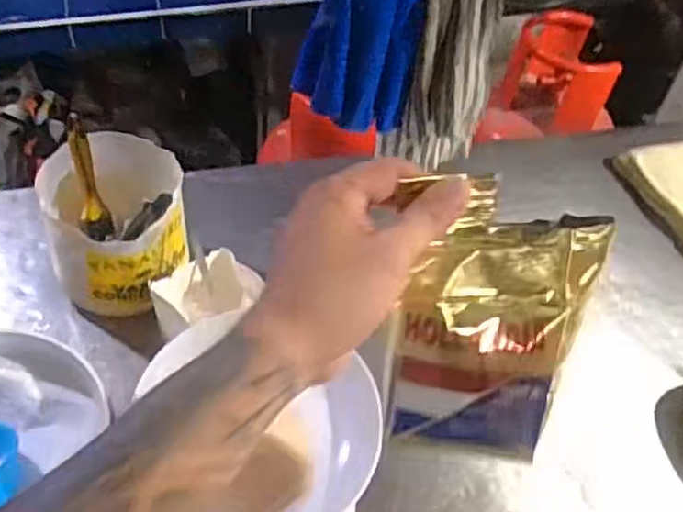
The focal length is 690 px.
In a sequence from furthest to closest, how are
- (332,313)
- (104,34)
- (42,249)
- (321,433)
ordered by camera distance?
(104,34) → (42,249) → (321,433) → (332,313)

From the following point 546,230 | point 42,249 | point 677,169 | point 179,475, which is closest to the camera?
point 179,475

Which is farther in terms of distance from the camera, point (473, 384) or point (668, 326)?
point (668, 326)

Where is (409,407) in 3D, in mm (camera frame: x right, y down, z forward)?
(40, 89, 408)

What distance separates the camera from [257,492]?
540 mm

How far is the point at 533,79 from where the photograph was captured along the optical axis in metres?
1.292

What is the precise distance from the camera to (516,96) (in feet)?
4.193

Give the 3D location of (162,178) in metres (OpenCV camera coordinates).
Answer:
(-0.206, -0.089, 0.784)

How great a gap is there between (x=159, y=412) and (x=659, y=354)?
0.702 meters

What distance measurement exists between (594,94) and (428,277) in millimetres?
971

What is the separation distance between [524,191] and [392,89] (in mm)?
422

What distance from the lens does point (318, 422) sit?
0.555 m

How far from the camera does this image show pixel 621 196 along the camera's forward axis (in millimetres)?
992

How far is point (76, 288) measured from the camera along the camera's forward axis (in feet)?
2.531

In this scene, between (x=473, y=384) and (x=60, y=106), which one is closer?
(x=473, y=384)

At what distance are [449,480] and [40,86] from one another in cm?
151.2

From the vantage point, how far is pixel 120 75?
165.8 centimetres

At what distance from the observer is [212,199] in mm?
1023

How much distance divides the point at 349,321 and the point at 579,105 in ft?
3.372

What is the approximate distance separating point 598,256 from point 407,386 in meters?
0.128

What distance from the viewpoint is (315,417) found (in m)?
0.557

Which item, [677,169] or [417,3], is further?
[677,169]

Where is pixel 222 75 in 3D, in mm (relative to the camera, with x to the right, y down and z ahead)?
(-297, -450, 1713)
